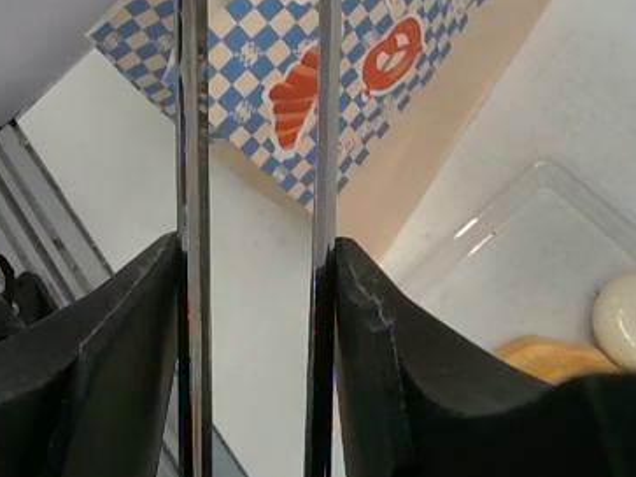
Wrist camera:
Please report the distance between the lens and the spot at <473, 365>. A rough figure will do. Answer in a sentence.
The z-distance from the camera to the spot at <473, 365> is 82 mm.
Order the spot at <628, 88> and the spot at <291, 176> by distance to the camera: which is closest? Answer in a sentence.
Looking at the spot at <628, 88> and the spot at <291, 176>, what sits nearer the lens is the spot at <291, 176>.
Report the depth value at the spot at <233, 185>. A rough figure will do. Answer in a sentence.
The image puts the spot at <233, 185> at a depth of 617 mm.
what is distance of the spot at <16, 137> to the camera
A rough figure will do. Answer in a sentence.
The depth of the spot at <16, 137> is 729 mm.
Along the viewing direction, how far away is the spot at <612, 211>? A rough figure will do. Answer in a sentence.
The z-distance from the camera to the spot at <612, 211> is 509 mm.
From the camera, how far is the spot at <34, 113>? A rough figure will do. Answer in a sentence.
The camera sees the spot at <34, 113> at a depth of 722 mm.
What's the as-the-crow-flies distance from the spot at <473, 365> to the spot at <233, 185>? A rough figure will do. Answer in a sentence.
Going straight from the spot at <473, 365> to the spot at <233, 185> covers 546 mm.
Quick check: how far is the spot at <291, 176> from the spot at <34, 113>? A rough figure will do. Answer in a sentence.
The actual distance between the spot at <291, 176> and the spot at <34, 113> is close to 432 mm.
